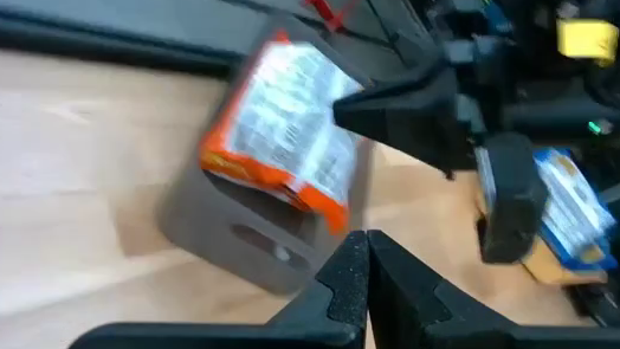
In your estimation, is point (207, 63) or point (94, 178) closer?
point (94, 178)

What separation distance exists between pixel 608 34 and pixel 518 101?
1.75 inches

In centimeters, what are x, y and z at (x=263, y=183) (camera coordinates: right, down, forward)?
(-3.3, 0.7, 27.5)

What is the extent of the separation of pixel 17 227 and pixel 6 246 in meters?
0.011

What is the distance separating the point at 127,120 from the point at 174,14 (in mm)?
1582

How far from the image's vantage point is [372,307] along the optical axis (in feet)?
0.292

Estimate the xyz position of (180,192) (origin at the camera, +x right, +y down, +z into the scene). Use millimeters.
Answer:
(-84, 12, 254)

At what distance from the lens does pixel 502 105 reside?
0.189m

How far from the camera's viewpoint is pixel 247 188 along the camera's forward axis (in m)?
0.305

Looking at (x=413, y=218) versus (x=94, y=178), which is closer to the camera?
(x=94, y=178)

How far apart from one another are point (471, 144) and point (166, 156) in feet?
0.680

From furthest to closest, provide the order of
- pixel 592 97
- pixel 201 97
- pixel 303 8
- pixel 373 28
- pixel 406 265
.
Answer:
pixel 373 28 > pixel 303 8 > pixel 201 97 > pixel 592 97 > pixel 406 265

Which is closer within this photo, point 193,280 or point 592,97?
point 592,97

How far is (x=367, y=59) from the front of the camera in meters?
2.606

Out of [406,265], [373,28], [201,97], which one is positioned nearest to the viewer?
[406,265]

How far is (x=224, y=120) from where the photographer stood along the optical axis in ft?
0.917

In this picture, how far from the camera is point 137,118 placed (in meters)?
0.284

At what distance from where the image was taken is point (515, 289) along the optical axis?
51.1 cm

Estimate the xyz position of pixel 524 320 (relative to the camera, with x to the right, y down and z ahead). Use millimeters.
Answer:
(284, 193, 488)

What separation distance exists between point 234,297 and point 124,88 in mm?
173

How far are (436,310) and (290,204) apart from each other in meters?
0.235

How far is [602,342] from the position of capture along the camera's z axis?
1.32 inches

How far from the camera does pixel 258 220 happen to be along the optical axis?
0.869 feet
